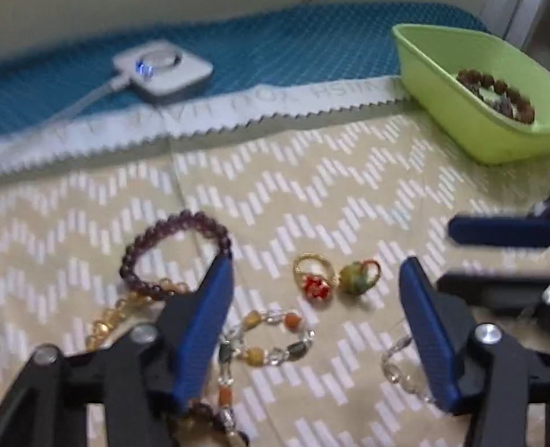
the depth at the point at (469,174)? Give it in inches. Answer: 9.0 inches.
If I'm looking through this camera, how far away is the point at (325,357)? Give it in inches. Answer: 5.9 inches.
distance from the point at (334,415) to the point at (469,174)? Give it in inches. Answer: 7.5 inches.
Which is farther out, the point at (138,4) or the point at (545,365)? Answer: The point at (138,4).
